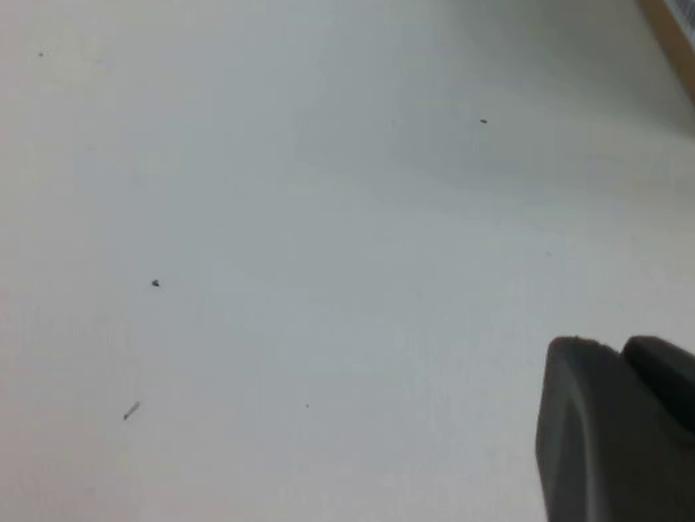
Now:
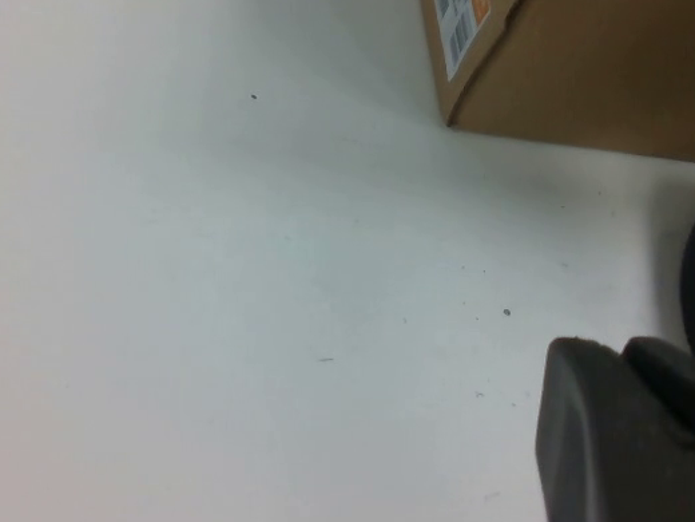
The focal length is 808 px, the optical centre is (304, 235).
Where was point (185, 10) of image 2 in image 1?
[399, 50]
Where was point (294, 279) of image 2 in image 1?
[568, 294]
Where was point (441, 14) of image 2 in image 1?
[690, 27]
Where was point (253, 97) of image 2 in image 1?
[483, 121]
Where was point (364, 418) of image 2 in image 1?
out of view
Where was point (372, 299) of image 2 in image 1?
[674, 316]
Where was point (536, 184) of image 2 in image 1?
out of view
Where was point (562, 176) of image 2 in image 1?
out of view
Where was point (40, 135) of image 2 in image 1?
[261, 160]
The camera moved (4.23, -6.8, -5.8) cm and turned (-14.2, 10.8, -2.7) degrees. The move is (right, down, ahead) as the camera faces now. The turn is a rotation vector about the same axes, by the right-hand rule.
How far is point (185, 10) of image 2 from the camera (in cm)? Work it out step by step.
In image 1: (399, 50)
Lens distortion: small
Without the rotation = (399, 50) rotated by (14.2, -10.8, 2.7) degrees = (262, -175)
Shift in y = -175 - 10 = -185 px
Pixels from centre = -175 - 235 = -410 px
Depth = (focal length × move down - pixels from centre × move ahead) / shift = (808 × (-6.8) - (-410) × (-5.8)) / (-185) = (-5494.4 - 2378) / (-185) = -7872.4 / (-185) = 42.6 cm
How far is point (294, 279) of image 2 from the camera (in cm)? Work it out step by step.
In image 1: (568, 294)
Lens distortion: small
Without the rotation = (568, 294) rotated by (14.2, -10.8, 2.7) degrees = (410, 102)
Shift in y = 102 - 279 = -177 px
Pixels from centre = 102 - 235 = -133 px
Depth = (focal length × move down - pixels from centre × move ahead) / shift = (808 × (-6.8) - (-133) × (-5.8)) / (-177) = (-5494.4 - 771.4) / (-177) = -6265.8 / (-177) = 35.4 cm
